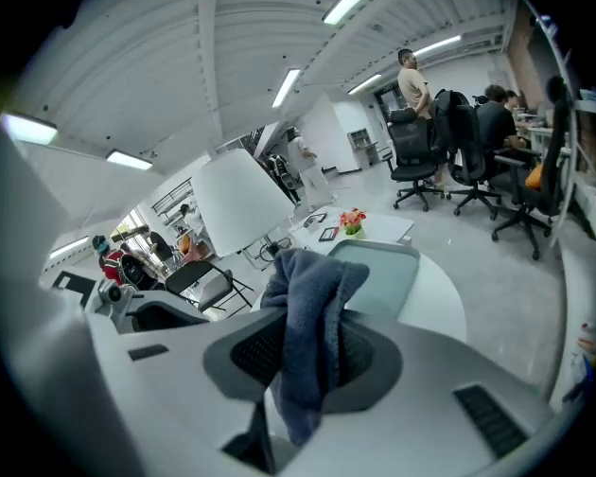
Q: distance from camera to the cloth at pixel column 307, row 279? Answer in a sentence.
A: The camera is separated from the cloth at pixel column 307, row 279 by 0.09 m.
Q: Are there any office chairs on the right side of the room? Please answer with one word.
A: Yes
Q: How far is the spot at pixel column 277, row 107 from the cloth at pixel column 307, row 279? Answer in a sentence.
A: As the crow flies, the spot at pixel column 277, row 107 to the cloth at pixel column 307, row 279 is 4.01 m.
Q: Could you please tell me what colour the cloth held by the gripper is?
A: The cloth is dark greyish blue.
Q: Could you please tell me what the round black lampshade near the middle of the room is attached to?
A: The lampshade is actually white, not black, and it is part of a lamp standing by the table.
